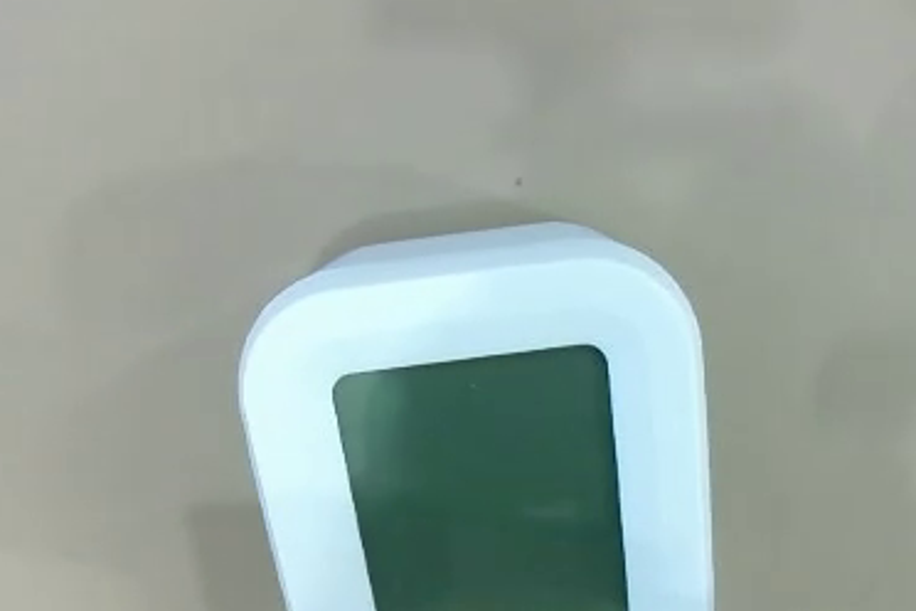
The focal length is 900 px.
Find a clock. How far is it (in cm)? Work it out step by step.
Position in the image: (488, 572)
Endpoints: (286, 608), (709, 559)
Apparent size = √((709 - 286)² + (608 - 559)²) = 426 px
Physical size ≈ 6.8 cm
Depth = focal length · physical size / apparent size = 900 · 6.8 / 426 = 14.4 cm
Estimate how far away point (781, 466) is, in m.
0.187
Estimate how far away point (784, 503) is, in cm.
19.0
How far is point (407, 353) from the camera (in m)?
0.127
